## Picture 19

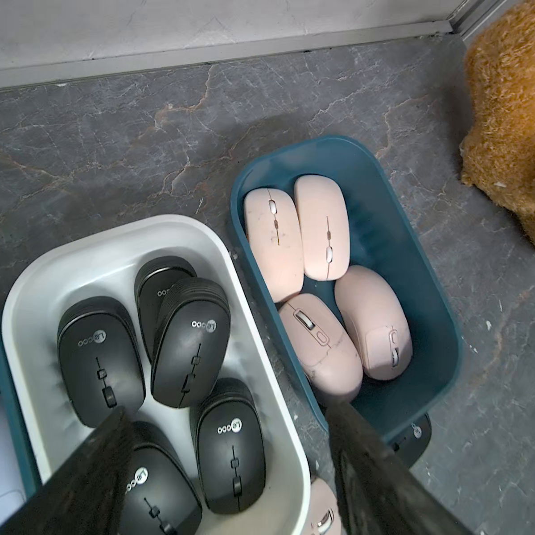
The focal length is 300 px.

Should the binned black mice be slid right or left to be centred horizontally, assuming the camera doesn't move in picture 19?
Right
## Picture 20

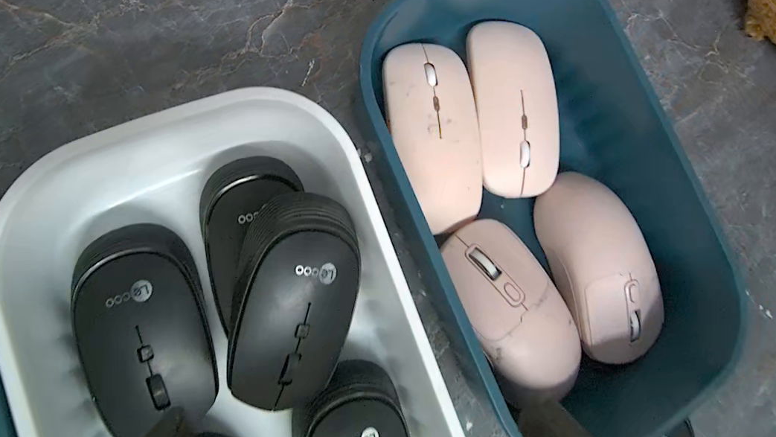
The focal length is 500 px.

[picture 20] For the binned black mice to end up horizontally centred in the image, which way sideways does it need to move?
Right
